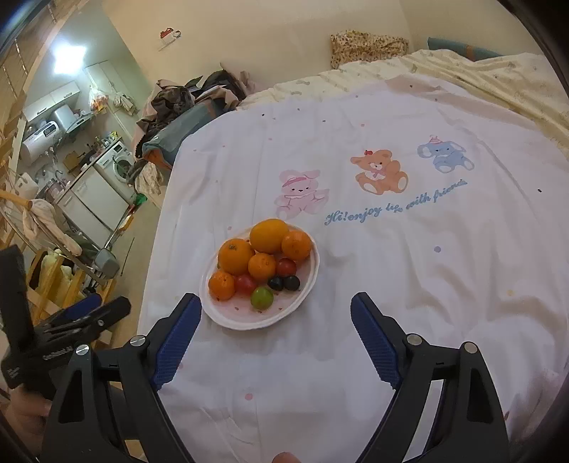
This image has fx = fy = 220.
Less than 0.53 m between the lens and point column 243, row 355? yes
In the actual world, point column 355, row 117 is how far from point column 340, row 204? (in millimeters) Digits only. 355
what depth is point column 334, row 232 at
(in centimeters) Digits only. 33.4
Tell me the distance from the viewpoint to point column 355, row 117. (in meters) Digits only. 0.536
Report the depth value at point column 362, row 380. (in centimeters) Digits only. 18.2
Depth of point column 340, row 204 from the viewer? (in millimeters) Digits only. 364
